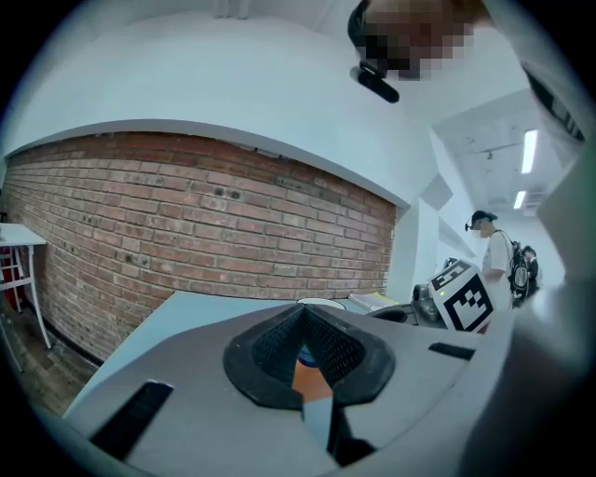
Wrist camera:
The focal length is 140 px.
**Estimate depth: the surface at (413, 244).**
0.779m.

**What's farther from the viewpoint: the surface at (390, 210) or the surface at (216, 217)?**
The surface at (390, 210).

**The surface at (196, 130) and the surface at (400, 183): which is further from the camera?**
The surface at (400, 183).

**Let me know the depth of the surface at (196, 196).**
0.489m.

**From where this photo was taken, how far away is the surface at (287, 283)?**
0.636m.

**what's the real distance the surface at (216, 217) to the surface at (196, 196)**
0.125m.

